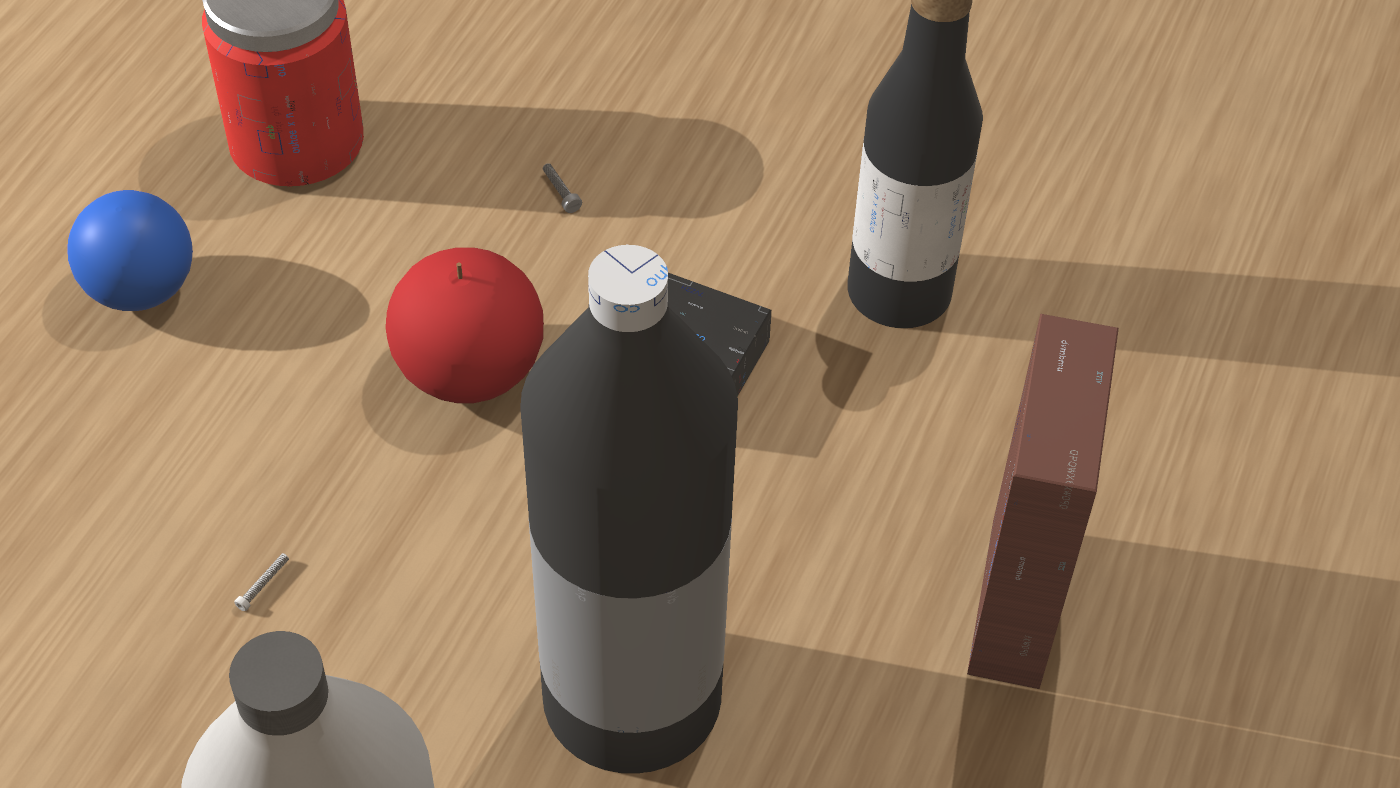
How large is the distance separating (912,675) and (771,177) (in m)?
0.346

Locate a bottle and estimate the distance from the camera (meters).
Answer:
(630, 521), 0.842 meters

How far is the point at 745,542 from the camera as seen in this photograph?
1.092m

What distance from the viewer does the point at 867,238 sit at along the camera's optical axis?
1143 millimetres

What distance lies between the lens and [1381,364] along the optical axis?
46.25 inches

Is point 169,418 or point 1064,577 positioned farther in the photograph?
point 169,418

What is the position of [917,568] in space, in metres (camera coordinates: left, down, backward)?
(-0.112, 0.090, -1.085)

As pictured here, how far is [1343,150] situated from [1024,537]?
1.519ft

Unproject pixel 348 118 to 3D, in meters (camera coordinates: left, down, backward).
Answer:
(0.204, -0.160, -1.222)

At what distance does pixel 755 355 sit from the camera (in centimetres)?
115.6

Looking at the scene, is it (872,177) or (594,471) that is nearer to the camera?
(594,471)

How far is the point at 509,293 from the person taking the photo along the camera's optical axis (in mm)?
1101

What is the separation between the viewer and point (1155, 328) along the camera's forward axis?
1.188 metres

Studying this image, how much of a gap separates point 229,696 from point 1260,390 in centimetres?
57.4

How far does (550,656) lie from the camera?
96.0 cm

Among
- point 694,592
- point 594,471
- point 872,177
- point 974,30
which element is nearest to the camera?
point 594,471

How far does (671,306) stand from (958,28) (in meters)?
0.228

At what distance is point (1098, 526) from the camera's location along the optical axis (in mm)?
1103

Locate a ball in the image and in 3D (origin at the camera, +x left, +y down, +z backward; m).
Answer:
[130, 250], at (0.305, -0.077, -1.131)
